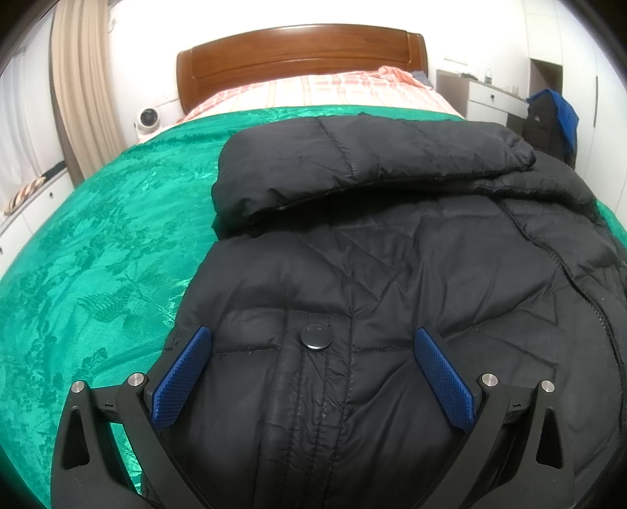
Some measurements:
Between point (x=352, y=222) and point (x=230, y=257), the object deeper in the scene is point (x=352, y=222).
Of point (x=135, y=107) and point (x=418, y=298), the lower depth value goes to point (x=418, y=298).
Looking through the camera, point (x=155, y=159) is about 0.408 m away.
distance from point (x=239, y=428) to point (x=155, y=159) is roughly 0.531 m
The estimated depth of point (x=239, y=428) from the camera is 0.079 m.
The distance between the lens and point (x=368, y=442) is 0.074 m.
